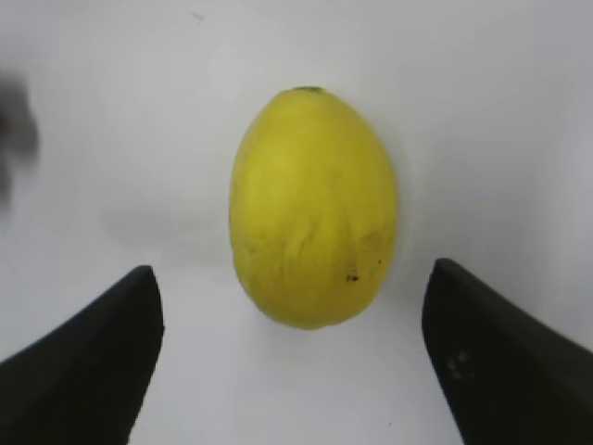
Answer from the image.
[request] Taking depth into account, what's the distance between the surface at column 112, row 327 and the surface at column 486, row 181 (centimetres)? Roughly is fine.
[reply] Approximately 15 centimetres
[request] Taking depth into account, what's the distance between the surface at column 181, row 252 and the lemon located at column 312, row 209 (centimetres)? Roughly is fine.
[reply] Approximately 10 centimetres
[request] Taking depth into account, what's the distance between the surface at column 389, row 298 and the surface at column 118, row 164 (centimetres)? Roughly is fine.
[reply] Approximately 13 centimetres
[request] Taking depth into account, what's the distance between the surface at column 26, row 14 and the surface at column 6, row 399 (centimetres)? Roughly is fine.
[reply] Approximately 17 centimetres
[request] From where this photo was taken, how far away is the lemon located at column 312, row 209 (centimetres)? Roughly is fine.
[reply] Approximately 12 centimetres
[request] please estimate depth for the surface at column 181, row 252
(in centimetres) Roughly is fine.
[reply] Approximately 20 centimetres
